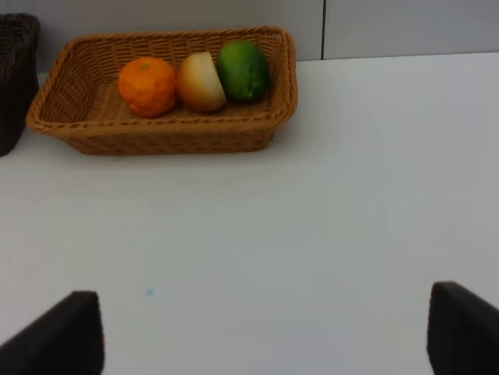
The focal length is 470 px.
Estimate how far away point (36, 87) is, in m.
0.57
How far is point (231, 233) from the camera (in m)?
0.44
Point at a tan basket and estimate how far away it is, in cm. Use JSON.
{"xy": [79, 107], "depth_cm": 55.7}
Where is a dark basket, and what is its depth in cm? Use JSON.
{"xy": [19, 27], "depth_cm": 56.6}
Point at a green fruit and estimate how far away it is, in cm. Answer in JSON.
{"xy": [242, 62], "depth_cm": 52.4}
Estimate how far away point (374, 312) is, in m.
0.37
